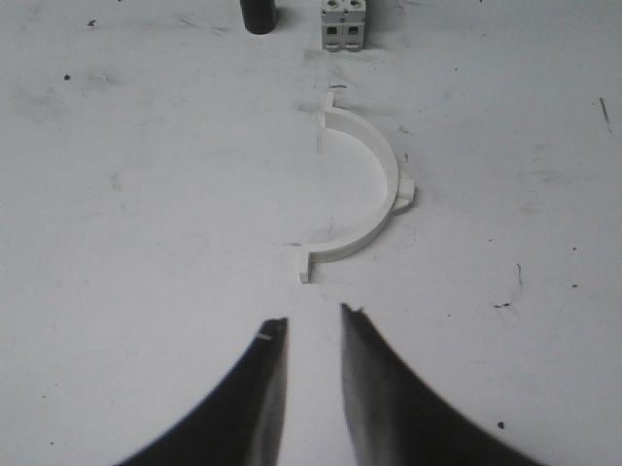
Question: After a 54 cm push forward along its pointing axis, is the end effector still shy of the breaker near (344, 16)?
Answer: Nope.

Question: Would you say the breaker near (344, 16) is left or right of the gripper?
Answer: In this image, the breaker near (344, 16) sits on the gripper's right.

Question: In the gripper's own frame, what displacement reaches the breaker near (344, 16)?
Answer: The TCP reaches the breaker near (344, 16) after a tool-frame translation of 2.4 cm to the right, 8.9 cm up and 32.3 cm forward.

